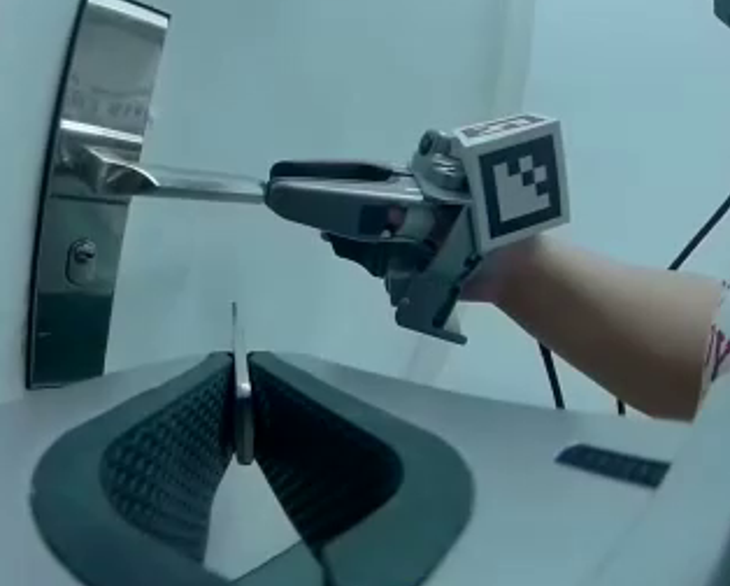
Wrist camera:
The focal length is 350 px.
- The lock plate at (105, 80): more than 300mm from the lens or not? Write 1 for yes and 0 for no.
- 0
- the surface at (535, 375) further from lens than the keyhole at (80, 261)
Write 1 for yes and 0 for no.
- 1
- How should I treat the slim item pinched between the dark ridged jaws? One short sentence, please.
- Keep a steady, gentle grip on it so it doesn't slip or bend.
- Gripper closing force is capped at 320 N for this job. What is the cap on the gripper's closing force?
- The closing force is capped at 320 N.
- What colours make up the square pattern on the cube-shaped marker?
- Black and white
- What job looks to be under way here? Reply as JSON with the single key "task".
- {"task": "using a hand-held gripper to work a door handle while another gripper holds a thin metal piece"}
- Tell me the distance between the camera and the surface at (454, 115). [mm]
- roughly 628mm
